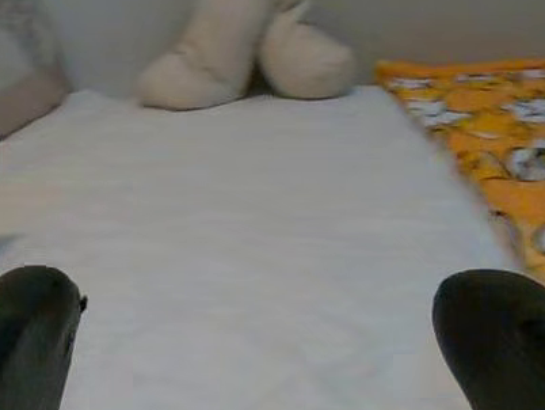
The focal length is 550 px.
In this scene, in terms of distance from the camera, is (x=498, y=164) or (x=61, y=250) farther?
(x=498, y=164)

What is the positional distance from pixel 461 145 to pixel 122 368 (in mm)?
604

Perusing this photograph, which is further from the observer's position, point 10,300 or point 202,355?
point 202,355

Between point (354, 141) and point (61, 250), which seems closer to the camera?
point (61, 250)

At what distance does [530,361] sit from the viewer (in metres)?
0.078

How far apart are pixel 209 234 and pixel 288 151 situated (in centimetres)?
30.0

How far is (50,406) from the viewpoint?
0.086 metres

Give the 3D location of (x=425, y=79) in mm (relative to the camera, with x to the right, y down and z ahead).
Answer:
(323, -266, 1248)

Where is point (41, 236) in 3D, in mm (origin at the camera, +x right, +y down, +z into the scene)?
(-269, 37, 619)

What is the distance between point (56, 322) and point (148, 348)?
0.355m

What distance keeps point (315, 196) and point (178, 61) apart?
61.7 centimetres

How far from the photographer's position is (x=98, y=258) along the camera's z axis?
0.566 meters

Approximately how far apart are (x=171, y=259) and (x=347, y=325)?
203 mm

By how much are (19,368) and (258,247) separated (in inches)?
20.24

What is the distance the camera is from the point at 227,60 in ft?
3.876

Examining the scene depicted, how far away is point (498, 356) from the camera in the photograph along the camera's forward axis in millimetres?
86

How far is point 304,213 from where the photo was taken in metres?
0.660

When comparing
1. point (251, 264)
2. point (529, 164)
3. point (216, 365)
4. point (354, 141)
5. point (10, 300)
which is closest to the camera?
point (10, 300)

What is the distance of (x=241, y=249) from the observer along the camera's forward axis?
581mm

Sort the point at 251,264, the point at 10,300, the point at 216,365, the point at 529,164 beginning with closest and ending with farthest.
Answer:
the point at 10,300 → the point at 216,365 → the point at 251,264 → the point at 529,164

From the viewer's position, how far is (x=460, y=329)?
99 millimetres

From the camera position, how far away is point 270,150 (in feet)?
2.905

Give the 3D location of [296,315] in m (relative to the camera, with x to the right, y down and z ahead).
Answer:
(0.019, 0.093, 0.463)
